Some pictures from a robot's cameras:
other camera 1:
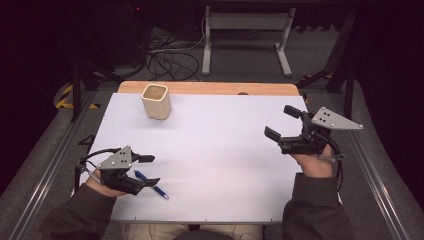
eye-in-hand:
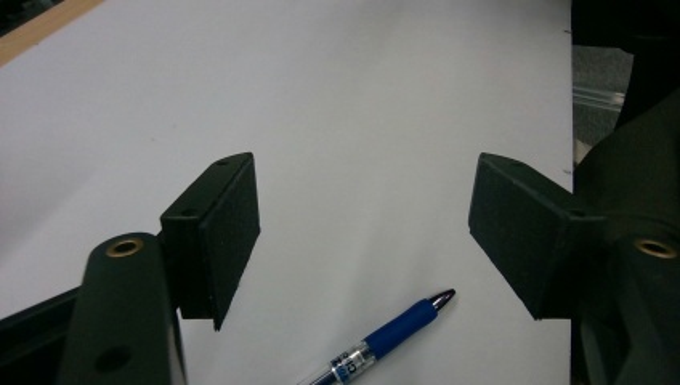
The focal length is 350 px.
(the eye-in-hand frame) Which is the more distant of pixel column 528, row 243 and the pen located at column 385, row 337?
pen located at column 385, row 337
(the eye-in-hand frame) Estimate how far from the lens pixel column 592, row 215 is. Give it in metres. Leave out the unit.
0.07
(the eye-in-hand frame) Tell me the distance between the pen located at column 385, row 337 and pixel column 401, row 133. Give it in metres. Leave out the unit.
0.15
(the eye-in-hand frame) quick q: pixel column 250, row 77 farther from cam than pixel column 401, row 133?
yes
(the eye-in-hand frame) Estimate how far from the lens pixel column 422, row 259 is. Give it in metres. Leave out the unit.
0.21
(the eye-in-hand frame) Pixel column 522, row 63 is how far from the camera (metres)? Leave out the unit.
0.31
